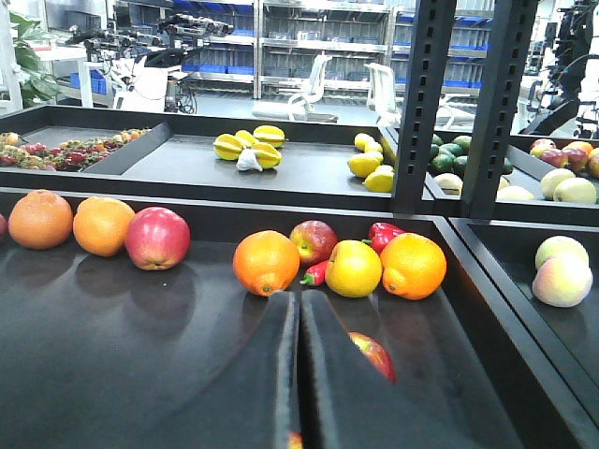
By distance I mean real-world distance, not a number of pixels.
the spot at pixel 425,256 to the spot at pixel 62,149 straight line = 110.5 centimetres.
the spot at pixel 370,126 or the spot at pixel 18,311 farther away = The spot at pixel 370,126.
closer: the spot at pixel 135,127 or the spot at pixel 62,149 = The spot at pixel 62,149.
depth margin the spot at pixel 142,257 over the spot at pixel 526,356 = 21.8 centimetres.
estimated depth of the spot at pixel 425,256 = 66.0 centimetres.
